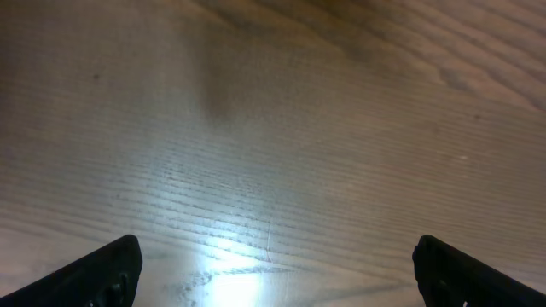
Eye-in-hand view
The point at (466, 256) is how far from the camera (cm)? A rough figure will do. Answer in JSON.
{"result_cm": 8}
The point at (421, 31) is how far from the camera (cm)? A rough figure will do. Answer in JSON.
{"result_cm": 21}
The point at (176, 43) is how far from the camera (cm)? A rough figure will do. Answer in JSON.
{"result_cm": 19}
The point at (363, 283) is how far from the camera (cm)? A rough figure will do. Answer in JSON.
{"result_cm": 25}
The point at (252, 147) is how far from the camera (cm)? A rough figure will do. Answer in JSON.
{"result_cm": 21}
